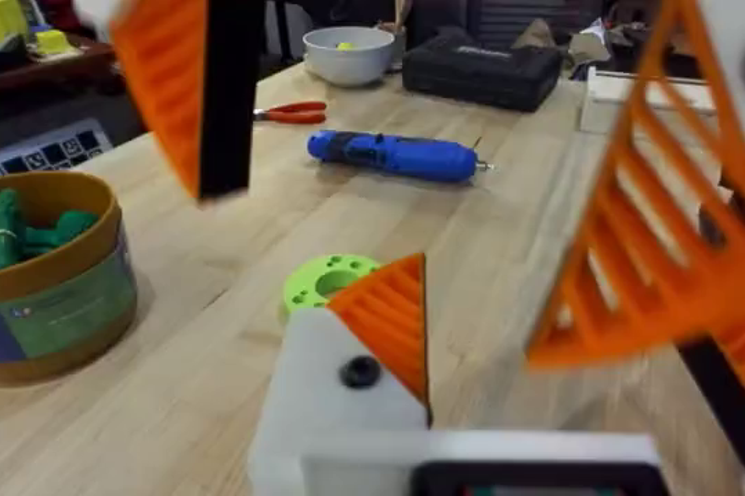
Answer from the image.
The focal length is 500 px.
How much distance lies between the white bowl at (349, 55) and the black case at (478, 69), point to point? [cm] 20.3 centimeters.
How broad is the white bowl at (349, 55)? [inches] 5.7 inches.
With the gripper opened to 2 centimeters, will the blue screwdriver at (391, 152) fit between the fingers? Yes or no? No.
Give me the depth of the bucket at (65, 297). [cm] 32.4 centimeters.
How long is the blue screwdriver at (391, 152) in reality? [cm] 20.9 centimeters.
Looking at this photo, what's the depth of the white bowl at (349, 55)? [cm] 78.5 centimeters.
